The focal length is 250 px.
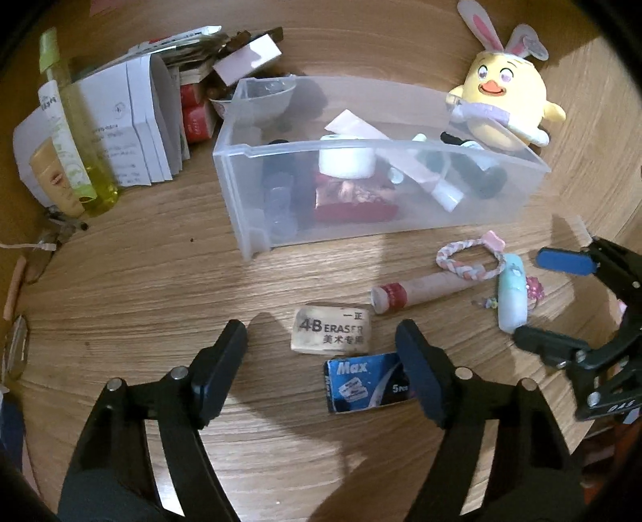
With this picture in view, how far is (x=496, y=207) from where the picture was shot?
17.1cm

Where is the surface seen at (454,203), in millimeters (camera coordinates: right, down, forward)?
(97, -40, 157)

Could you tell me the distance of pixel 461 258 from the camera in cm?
16.4

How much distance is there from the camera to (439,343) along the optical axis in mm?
125

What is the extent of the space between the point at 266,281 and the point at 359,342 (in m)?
0.066

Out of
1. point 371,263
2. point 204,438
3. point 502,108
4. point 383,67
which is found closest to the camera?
point 204,438

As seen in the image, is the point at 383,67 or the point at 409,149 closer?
the point at 409,149

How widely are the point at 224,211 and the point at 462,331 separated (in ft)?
0.622

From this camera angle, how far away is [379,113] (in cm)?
24.0

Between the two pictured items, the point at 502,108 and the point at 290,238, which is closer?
the point at 290,238

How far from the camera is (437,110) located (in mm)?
240

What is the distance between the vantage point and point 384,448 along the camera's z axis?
91 mm

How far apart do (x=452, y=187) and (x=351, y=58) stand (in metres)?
0.283

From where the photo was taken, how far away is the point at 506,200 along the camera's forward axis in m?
0.165

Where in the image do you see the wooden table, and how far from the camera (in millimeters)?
(120, 281), 138 millimeters

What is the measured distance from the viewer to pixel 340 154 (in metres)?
0.107

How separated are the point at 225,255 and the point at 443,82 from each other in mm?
448

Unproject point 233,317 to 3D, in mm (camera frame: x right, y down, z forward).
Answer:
(-49, 33, 131)

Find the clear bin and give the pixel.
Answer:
(381, 193)
